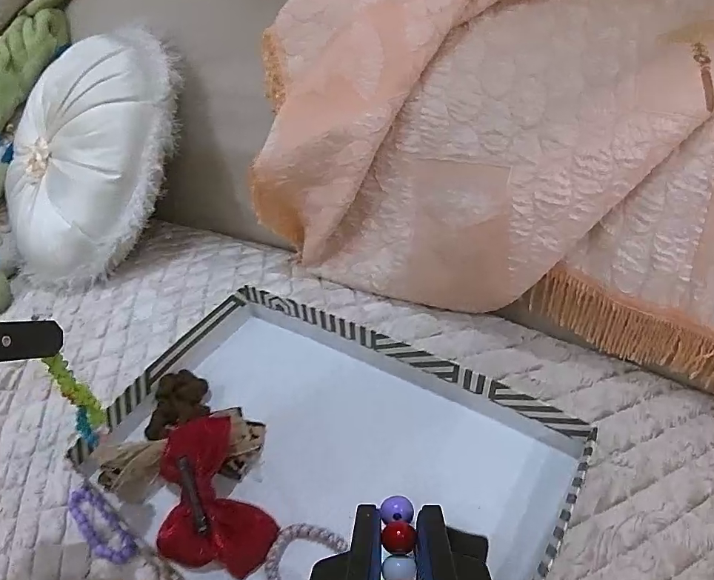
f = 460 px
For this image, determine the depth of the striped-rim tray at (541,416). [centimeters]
Its depth is about 28.7 centimeters.
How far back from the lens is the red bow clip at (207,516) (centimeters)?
The depth is 25.2 centimeters.
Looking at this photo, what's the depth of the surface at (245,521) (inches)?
Its depth is about 10.1 inches.
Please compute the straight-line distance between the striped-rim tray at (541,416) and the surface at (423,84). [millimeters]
I'd say 285 millimeters.
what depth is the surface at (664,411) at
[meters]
The depth is 0.306 meters.
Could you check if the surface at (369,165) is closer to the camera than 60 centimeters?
Yes
